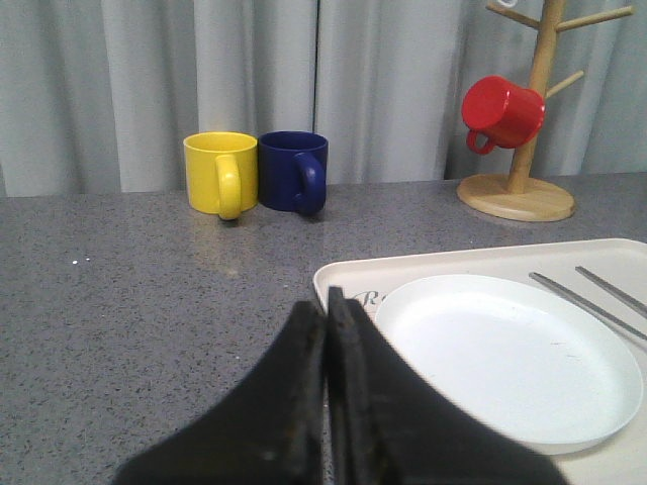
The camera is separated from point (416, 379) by 3.1 in.
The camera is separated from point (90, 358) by 14.2 in.
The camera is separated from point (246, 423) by 2.6 in.
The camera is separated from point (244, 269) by 19.1 in.
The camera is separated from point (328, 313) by 4.5 in.
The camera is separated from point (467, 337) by 15.6 in.
